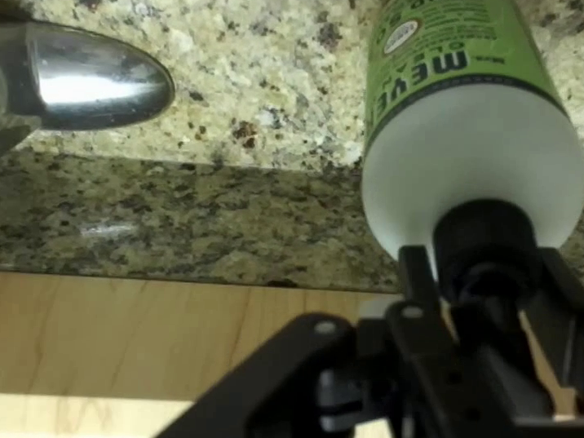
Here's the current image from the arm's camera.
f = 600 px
| point (141, 359) z distance from camera (cm) | 23 |
| point (90, 76) observed depth (cm) | 27 |
| bottle visible | yep |
